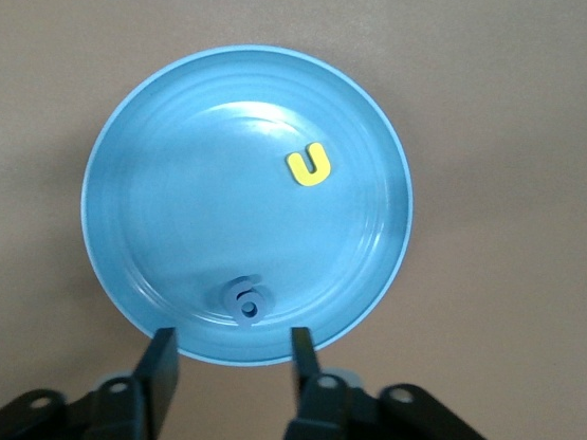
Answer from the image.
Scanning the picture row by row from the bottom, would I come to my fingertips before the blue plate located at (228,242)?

Yes.

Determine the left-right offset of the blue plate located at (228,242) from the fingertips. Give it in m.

0.009 meters left to line up with the blue plate.

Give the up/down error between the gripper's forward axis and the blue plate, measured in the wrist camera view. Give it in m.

Nudge it 0.018 meters up.

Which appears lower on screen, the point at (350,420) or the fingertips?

The point at (350,420) is lower in the frame.

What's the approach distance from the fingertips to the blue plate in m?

About 0.107 meters along the axis.

